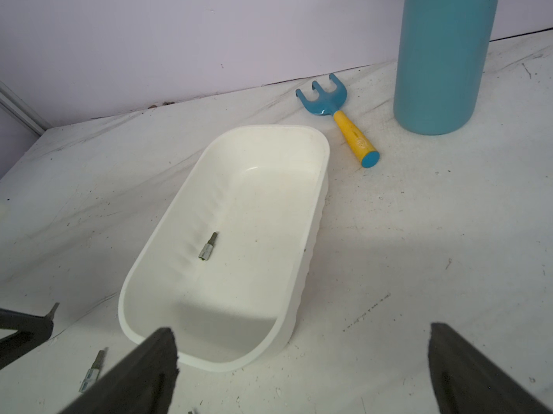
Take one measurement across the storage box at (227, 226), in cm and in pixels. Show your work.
True span: about 25.1 cm
Opposite edges: (193, 366), (253, 125)
Span in the image = sqrt((253 - 193)^2 + (366 - 125)^2) = 248 px
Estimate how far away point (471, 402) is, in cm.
7.4
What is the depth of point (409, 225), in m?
0.281
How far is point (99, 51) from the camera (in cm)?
50.9
